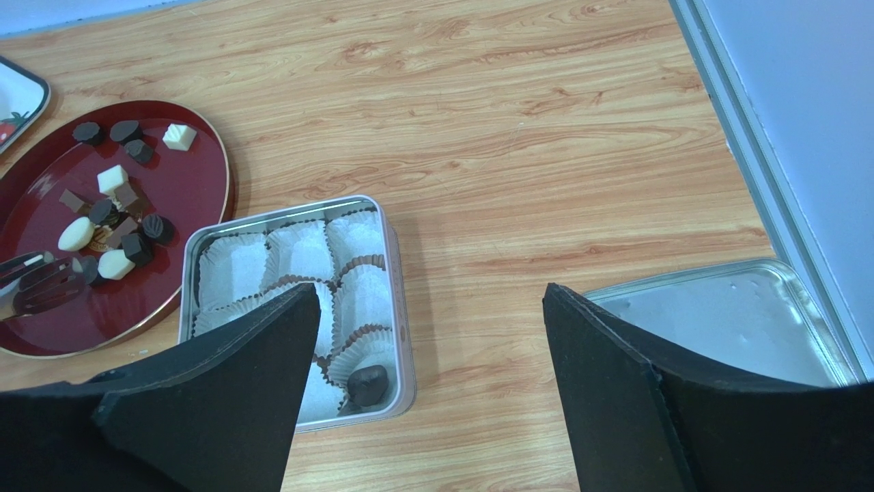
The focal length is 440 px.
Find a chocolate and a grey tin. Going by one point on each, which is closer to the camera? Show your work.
Chocolate: at (159, 229), depth: about 45.1 cm
Grey tin: at (329, 209), depth: about 40.5 cm
Compare the depths: 40.5 < 45.1
Closer: grey tin
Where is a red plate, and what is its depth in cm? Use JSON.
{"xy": [186, 182], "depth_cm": 48.9}
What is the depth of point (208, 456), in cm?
7.8
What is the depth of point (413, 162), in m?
0.459
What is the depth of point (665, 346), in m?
0.091
